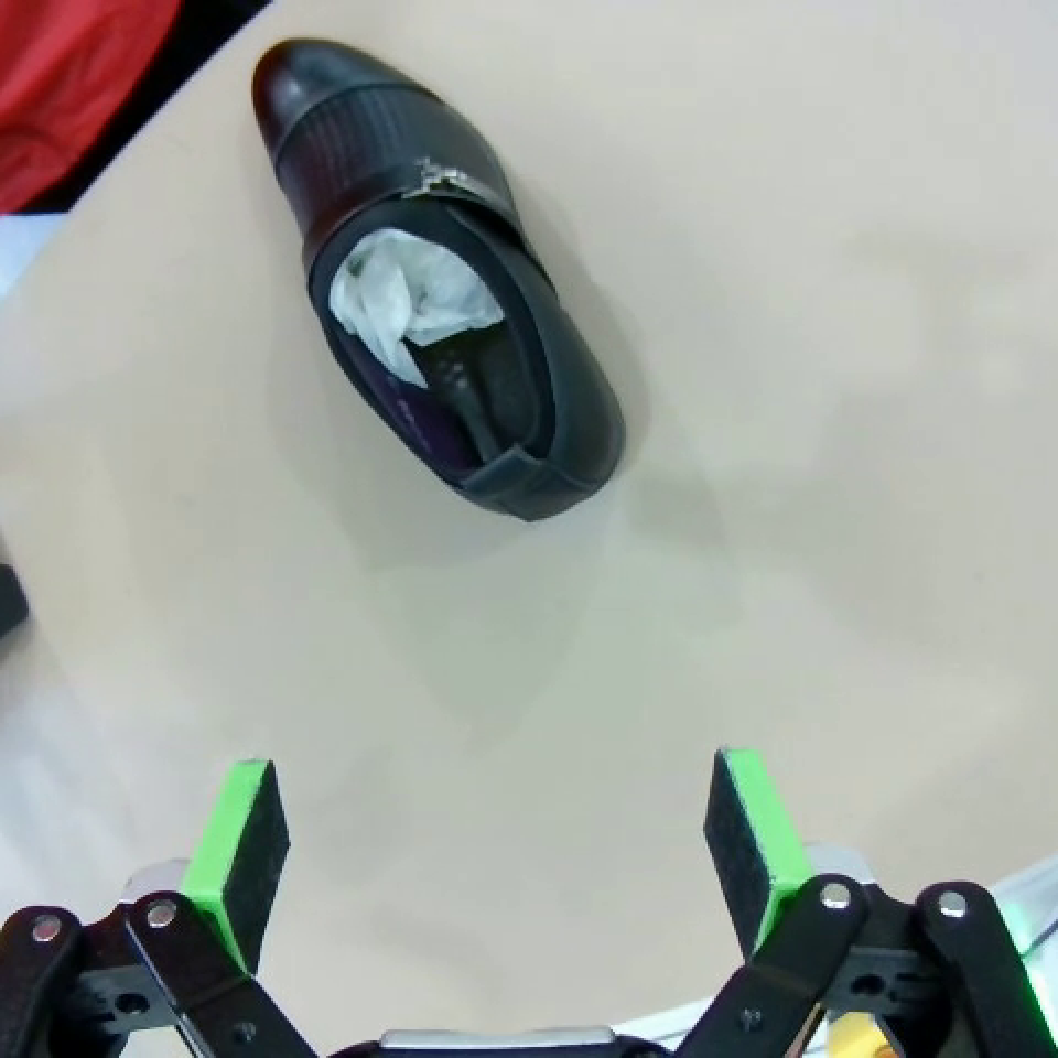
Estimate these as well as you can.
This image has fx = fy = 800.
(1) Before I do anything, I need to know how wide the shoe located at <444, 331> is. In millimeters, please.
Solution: about 86 millimeters
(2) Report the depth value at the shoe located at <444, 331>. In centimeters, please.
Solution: about 33.4 centimeters
